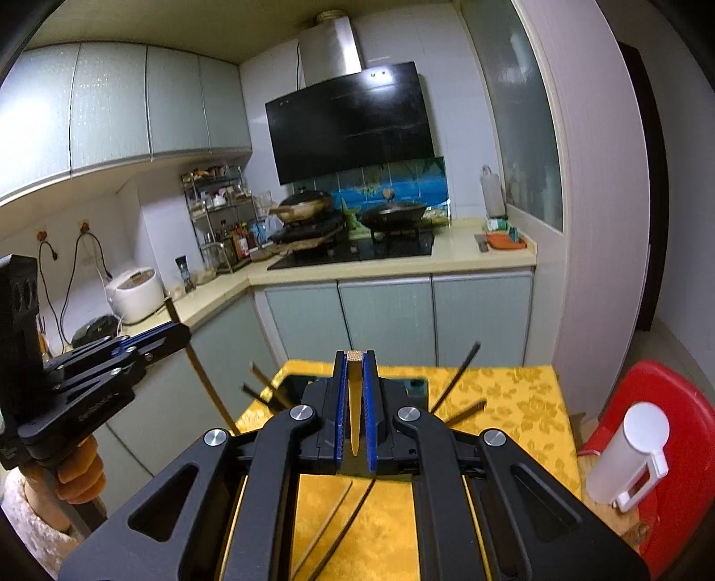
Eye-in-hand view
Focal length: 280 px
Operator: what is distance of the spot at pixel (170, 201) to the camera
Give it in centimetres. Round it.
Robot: 114 centimetres
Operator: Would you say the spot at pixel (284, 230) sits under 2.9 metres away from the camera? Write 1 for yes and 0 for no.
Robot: 1
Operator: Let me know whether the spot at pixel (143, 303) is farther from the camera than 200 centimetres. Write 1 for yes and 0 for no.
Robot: 0
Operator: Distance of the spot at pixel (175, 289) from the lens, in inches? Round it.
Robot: 44 inches
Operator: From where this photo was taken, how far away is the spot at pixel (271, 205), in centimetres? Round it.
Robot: 162 centimetres
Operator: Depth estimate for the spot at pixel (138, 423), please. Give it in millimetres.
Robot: 600 millimetres
